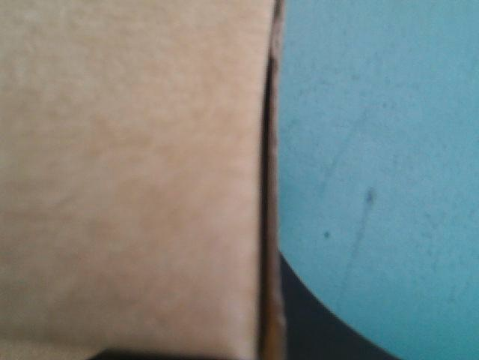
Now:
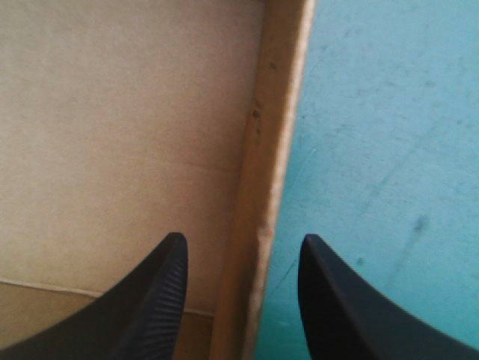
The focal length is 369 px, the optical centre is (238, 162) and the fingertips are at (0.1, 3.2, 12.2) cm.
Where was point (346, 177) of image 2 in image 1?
[303, 163]
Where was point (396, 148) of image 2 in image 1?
[338, 133]
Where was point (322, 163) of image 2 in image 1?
[282, 154]
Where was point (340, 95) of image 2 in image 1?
[287, 97]
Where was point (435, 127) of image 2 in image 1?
[366, 112]
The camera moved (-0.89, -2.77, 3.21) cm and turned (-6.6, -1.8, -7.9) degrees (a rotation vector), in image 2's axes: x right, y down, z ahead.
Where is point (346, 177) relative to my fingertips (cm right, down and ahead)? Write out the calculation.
Match in image 1: (303, 163)
Lens distortion: small
Without the rotation = (303, 163) rotated by (6.6, 1.8, 7.9) degrees = (318, 130)
Disparity in y = 130 - 177 = -47 px
Pixels from centre = 130 - 162 = -32 px
Depth = (focal length * move down - pixels from centre * move ahead) / disparity = (369 * (-2.77) - (-32) * 3.21) / (-47) = (-1022.13 - (-102.72)) / (-47) = -919.41 / (-47) = 19.6 cm
Right of the camera = (x - centre x) * depth / focal length = (346 - 238) * 19.6 / 369 = 5.7 cm
Down from the camera = (y - centre y) * depth / focal length = (177 - 162) * 19.6 / 369 = 0.8 cm
From the fingertips = (right, down, depth) - fingertips = (5.7, 0.8, 19.6) - (0.1, 3.2, 12.2) = (5.6, -2.4, 7.4) cm
Is that point where the fingertips would close? no
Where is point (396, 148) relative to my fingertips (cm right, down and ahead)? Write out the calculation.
Match in image 1: (338, 133)
Lens distortion: small
Without the rotation = (338, 133) rotated by (6.6, 1.8, 7.9) degrees = (358, 105)
Disparity in y = 105 - 148 = -43 px
Pixels from centre = 105 - 162 = -57 px
Depth = (focal length * move down - pixels from centre * move ahead) / disparity = (369 * (-2.77) - (-57) * 3.21) / (-43) = (-1022.13 - (-182.97)) / (-43) = -839.16 / (-43) = 19.5 cm
Right of the camera = (x - centre x) * depth / focal length = (396 - 238) * 19.5 / 369 = 8.3 cm
Down from the camera = (y - centre y) * depth / focal length = (148 - 162) * 19.5 / 369 = -0.7 cm
From the fingertips = (right, down, depth) - fingertips = (8.3, -0.7, 19.5) - (0.1, 3.2, 12.2) = (8.2, -3.9, 7.3) cm
Is that point where the fingertips would close? no
